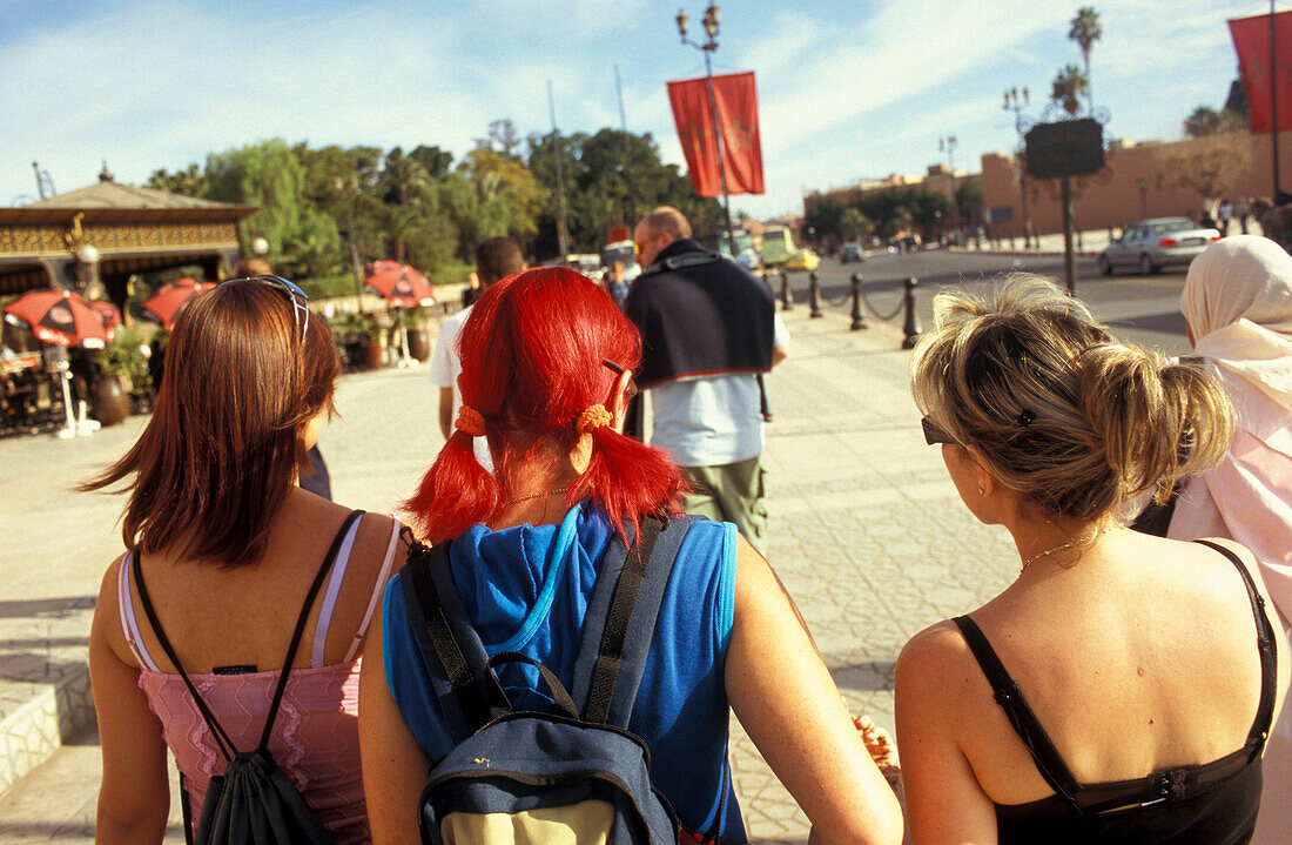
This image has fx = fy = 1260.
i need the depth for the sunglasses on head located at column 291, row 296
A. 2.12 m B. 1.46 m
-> B
